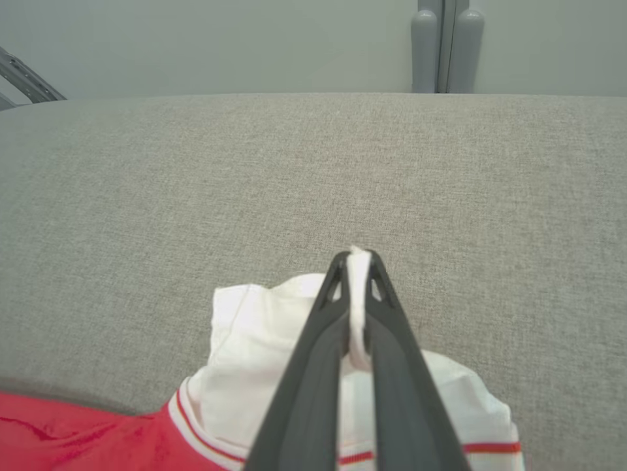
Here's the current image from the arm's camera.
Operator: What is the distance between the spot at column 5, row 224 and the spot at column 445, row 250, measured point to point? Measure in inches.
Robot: 13.9
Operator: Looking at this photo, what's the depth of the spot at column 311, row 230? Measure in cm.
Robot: 19.9
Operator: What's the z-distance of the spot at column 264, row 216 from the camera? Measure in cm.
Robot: 21.4
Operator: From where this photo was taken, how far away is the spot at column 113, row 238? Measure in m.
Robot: 0.241
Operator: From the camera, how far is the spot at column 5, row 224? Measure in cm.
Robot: 28.5
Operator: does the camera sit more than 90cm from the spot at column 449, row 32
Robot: No.
